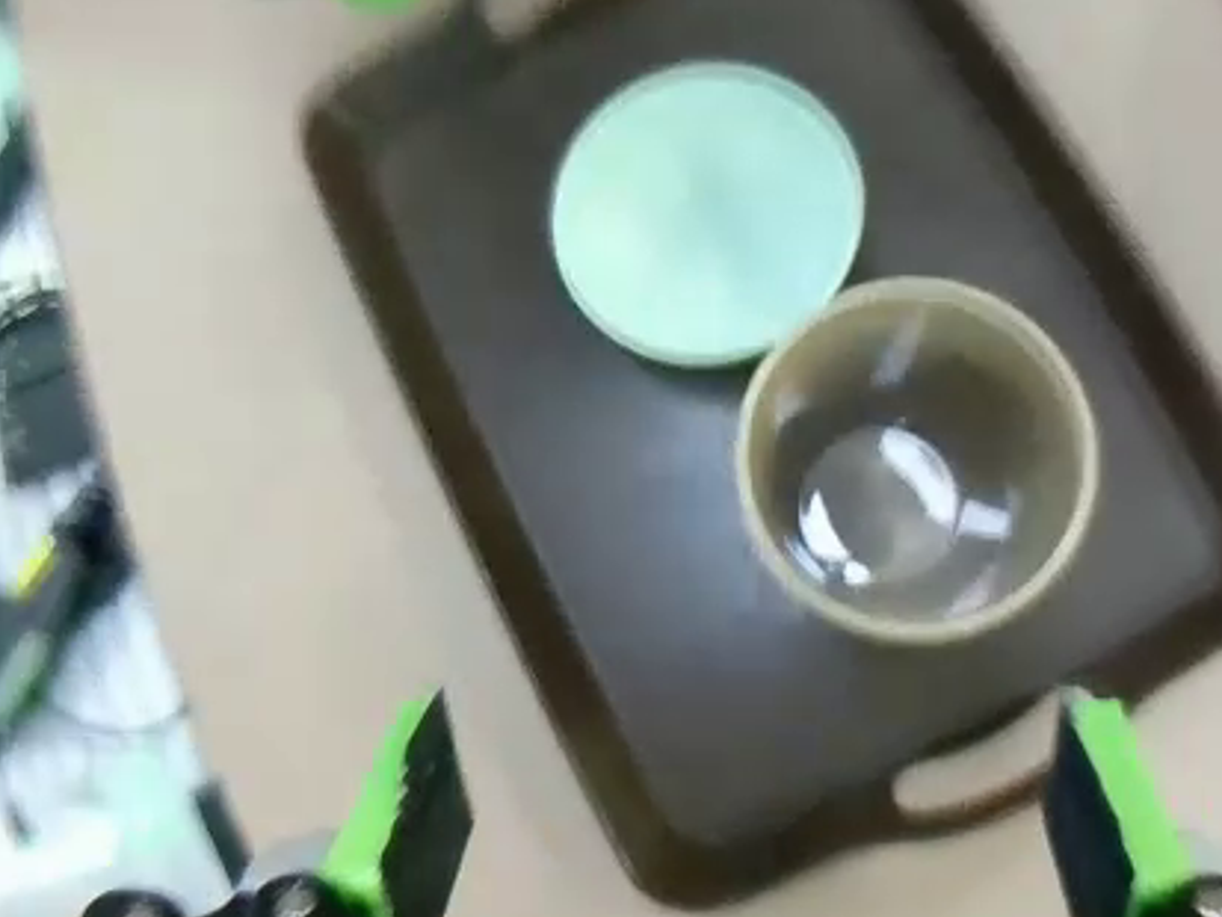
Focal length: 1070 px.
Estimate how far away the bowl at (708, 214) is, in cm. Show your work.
Physical size ≈ 11.6 cm
Edge pixels: (593, 323), (819, 98)
Size in the image = √((819 - 593)² + (323 - 98)²) = 319 px
Depth = focal length × physical size / size in the image = 1070 × 11.6 / 319 = 38.9 cm
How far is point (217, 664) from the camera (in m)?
0.426
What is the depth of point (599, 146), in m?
0.392
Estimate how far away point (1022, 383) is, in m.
0.280
